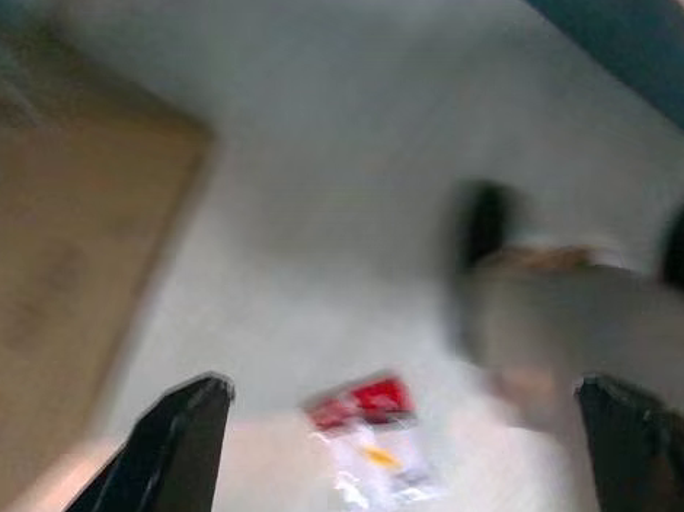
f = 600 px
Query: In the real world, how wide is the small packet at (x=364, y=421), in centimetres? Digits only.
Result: 9.9
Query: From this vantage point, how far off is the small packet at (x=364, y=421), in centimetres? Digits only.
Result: 66.8
